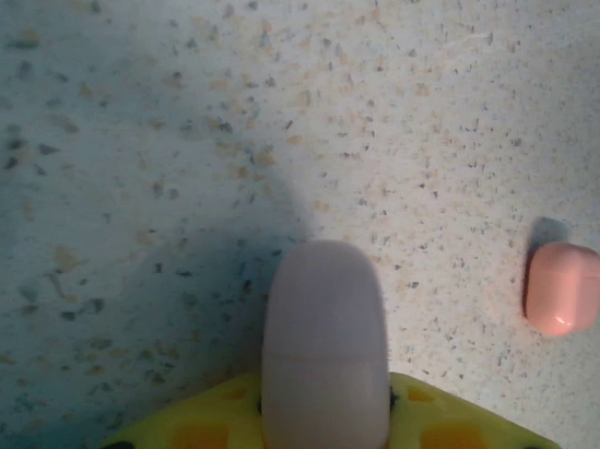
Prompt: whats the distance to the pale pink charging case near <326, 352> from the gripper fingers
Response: Something like 3.3 cm.

